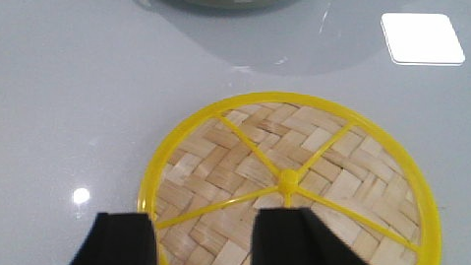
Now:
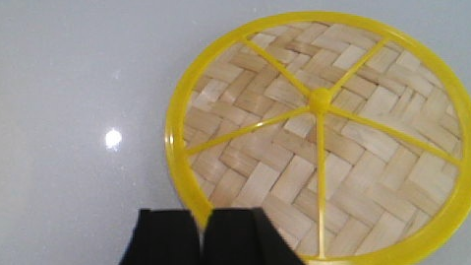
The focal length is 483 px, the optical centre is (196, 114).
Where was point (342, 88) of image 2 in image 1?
[309, 169]
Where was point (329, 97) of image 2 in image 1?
[297, 177]
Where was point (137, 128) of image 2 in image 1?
[109, 197]
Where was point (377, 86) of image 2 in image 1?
[341, 169]
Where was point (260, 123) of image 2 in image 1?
[230, 200]
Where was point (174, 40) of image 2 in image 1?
[152, 111]
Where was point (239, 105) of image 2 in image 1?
[211, 181]
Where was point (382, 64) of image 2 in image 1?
[346, 148]
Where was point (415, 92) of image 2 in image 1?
[377, 177]
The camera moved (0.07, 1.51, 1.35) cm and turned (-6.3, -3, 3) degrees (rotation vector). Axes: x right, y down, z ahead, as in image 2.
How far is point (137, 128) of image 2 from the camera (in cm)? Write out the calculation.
In image 1: (109, 197)
Lens distortion: small
Corrected for the turn = (109, 197) rotated by (6.3, 3, -3) degrees = (139, 146)
Parallax in y = 146 - 128 = 18 px
Pixels from centre = 146 - 114 = 32 px
Depth = (focal length * move down - pixels from centre * move ahead) / parallax = (483 * 1.51 - 32 * 1.35) / 18 = (729.33 - 43.2) / 18 = 686.13 / 18 = 38.1 cm
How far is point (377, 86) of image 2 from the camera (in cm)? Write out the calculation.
In image 1: (341, 169)
Lens distortion: small
Corrected for the turn = (341, 169) rotated by (6.3, 3, -3) degrees = (369, 108)
Parallax in y = 108 - 86 = 22 px
Pixels from centre = 108 - 114 = -6 px
Depth = (focal length * move down - pixels from centre * move ahead) / parallax = (483 * 1.51 - (-6) * 1.35) / 22 = (729.33 - (-8.1)) / 22 = 737.43 / 22 = 33.5 cm
